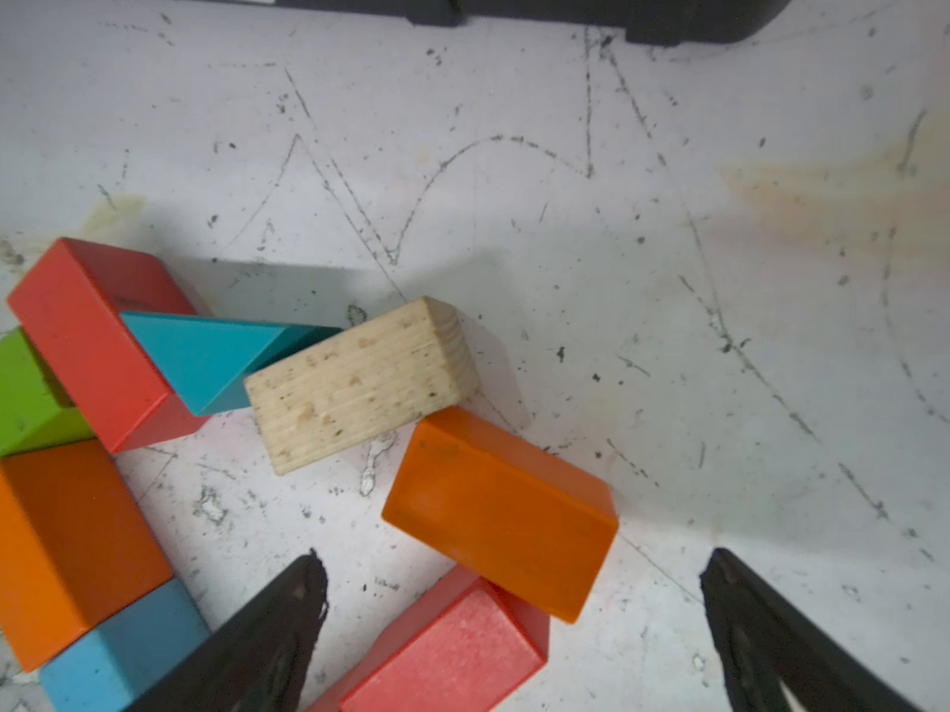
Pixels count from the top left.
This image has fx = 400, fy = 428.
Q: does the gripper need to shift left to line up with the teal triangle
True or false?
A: true
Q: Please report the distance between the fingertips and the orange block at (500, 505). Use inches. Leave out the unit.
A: 0.7
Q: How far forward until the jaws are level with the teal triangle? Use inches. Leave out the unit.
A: 1.6
